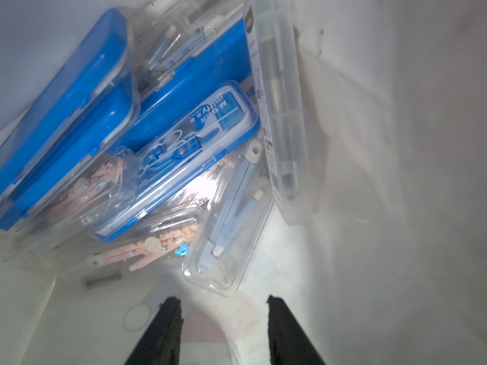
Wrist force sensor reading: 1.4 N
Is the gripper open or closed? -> The gripper is open.
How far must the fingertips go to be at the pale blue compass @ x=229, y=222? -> Around 0.100 m.
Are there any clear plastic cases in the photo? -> Yes, there are several clear plastic cases.
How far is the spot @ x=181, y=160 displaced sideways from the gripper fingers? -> Left: 0.033 m.
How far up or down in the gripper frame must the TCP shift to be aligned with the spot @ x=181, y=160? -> Up: 0.019 m.
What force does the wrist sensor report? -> 1.4 N
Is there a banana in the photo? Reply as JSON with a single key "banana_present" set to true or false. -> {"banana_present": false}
